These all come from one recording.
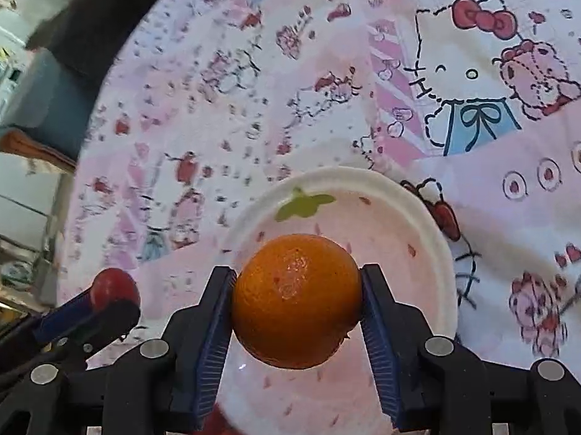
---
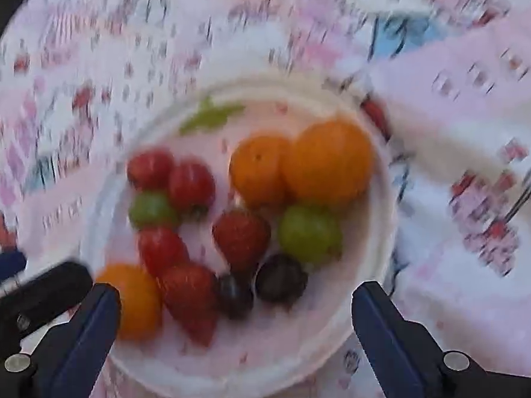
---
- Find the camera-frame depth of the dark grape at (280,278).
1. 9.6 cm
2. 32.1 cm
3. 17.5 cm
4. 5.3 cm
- 3. 17.5 cm
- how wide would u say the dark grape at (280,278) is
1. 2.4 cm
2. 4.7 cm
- 1. 2.4 cm
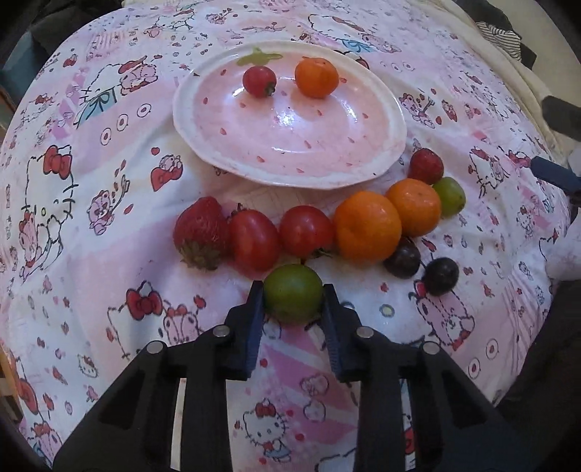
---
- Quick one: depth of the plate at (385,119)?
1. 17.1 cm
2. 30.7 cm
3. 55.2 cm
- 1. 17.1 cm
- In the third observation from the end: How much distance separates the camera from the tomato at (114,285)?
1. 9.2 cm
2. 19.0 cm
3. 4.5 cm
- 2. 19.0 cm
